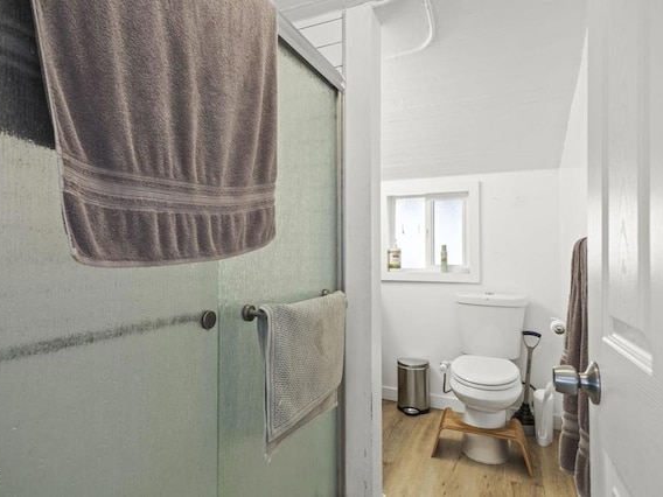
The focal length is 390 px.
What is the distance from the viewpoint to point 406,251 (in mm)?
3153

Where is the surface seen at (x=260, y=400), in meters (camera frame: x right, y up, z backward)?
(-0.19, -0.41, -1.06)

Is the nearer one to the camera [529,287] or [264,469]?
[264,469]

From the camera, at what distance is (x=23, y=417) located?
1.73ft

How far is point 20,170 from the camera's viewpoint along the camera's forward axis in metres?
0.53

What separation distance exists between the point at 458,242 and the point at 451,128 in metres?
1.01

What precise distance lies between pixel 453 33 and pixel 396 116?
0.67m

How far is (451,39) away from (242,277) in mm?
1264

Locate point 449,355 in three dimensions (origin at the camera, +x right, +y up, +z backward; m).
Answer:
(0.84, -0.76, -2.81)

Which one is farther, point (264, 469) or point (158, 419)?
point (264, 469)

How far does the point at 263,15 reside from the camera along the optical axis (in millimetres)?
873

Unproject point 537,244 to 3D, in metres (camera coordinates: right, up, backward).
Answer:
(1.35, 0.03, -2.63)

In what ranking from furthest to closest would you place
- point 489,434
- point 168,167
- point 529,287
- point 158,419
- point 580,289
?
point 529,287
point 489,434
point 580,289
point 158,419
point 168,167

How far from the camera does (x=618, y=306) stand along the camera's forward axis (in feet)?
1.88

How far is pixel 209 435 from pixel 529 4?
1654 millimetres

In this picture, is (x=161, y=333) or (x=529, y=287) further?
(x=529, y=287)

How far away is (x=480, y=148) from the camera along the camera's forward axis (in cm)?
247

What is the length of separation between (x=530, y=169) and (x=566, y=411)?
1819mm

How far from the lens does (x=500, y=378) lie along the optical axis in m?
2.12

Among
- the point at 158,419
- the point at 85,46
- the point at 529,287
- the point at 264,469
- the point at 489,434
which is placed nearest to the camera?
the point at 85,46

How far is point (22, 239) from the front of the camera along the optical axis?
1.75ft

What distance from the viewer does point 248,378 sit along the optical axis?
1007 mm

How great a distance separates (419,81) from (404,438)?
2.03m
